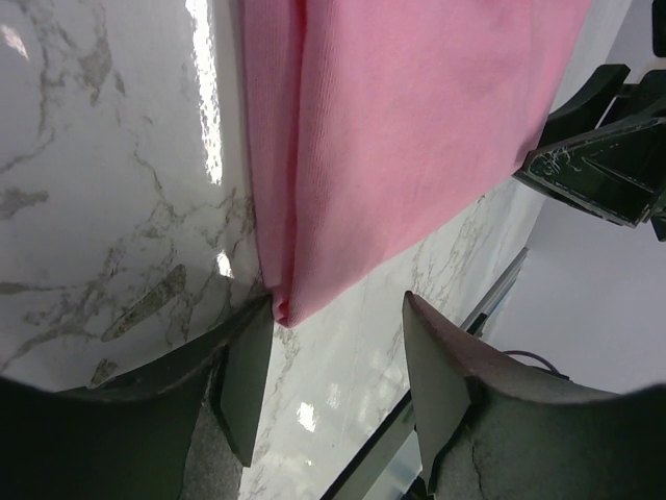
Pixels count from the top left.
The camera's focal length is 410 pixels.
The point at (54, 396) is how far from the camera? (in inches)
1.6in

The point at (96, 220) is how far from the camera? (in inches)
3.4in

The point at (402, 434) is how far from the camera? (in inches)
20.0in

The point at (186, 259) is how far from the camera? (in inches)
4.4in

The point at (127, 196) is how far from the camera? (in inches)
3.6in

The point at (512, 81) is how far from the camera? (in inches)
7.5in

